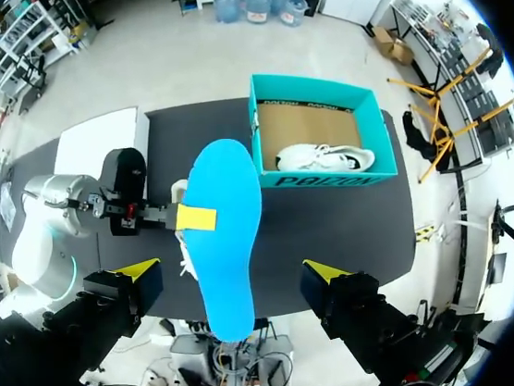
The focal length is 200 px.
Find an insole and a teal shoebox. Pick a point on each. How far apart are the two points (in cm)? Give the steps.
Insole: pixel (224, 184), depth ≈ 21.6 cm
Teal shoebox: pixel (293, 109), depth ≈ 59.0 cm
Difference in the image plane ≈ 34.4 cm
Depth difference = 59.0 - 21.6 = 37.4 cm
Total distance = √(difference in the image plane² + depth difference²) = √(34.4² + 37.4²) = 50.8 cm
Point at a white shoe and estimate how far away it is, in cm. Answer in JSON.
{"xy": [299, 156], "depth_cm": 50.4}
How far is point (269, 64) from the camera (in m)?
1.536
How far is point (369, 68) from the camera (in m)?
1.521
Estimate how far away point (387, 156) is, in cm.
43.2
